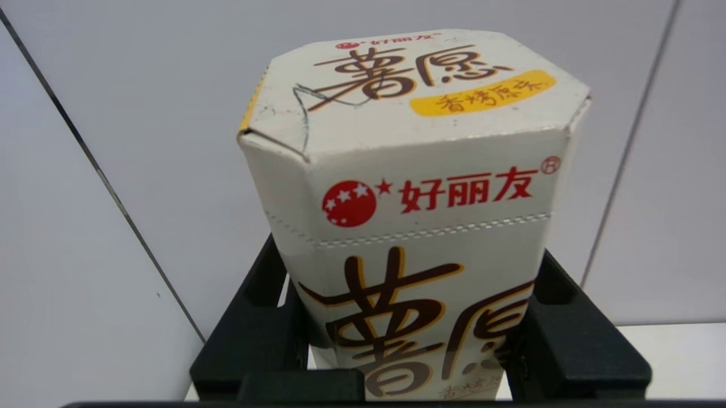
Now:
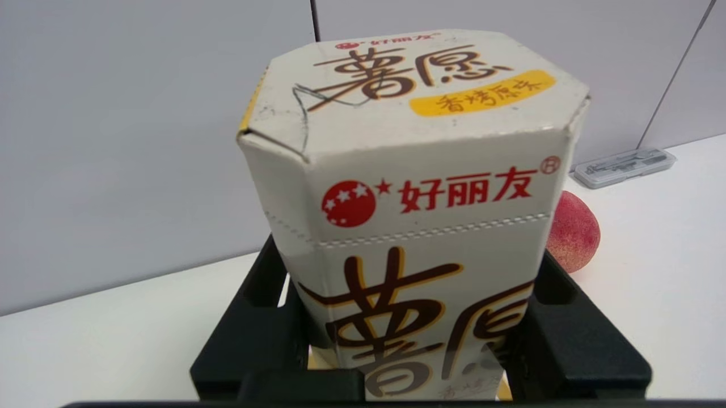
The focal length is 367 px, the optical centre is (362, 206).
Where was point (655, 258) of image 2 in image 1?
out of view
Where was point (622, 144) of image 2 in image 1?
out of view
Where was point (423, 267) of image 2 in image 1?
on the gripper
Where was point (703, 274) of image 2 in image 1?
out of view
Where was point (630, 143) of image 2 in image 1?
out of view
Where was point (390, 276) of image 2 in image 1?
on the gripper
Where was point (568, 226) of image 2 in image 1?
out of view
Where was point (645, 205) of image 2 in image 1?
out of view
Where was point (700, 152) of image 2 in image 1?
out of view
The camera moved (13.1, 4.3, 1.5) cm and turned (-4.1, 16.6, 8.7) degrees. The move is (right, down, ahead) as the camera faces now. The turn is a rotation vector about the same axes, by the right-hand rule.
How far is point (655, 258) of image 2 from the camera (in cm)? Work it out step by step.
Match in image 1: out of view, so can't triangulate
Depth by eye ≈ 36.9 cm
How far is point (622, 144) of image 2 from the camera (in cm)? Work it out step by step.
Match in image 1: out of view, so can't triangulate
Depth by eye ≈ 46.4 cm
